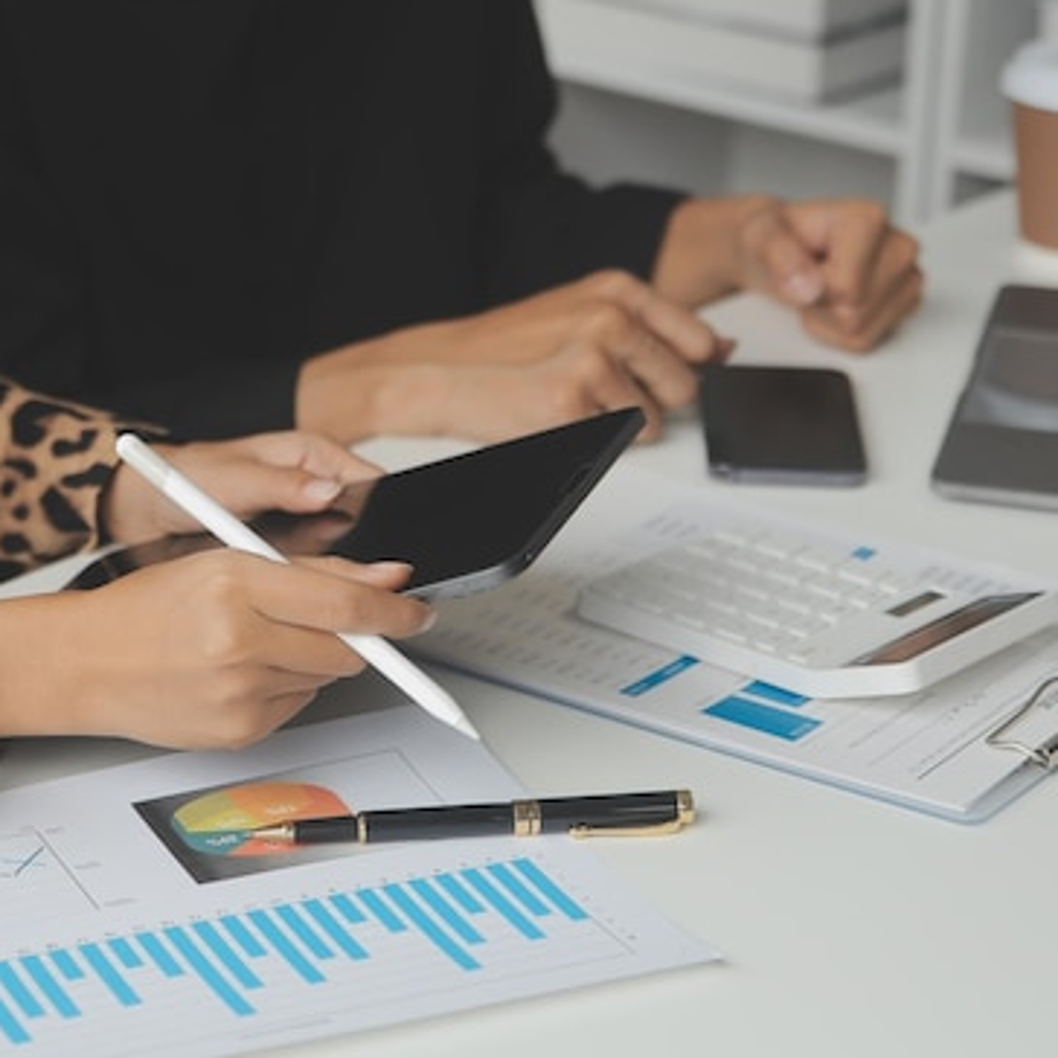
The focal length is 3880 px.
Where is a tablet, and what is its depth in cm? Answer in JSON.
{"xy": [437, 513], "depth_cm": 134.5}
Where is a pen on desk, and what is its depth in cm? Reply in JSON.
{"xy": [498, 818], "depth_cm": 127.7}
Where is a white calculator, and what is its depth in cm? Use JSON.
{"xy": [809, 611], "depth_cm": 141.7}
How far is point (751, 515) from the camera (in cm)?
152.3
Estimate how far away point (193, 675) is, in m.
1.274
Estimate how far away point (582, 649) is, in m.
1.403
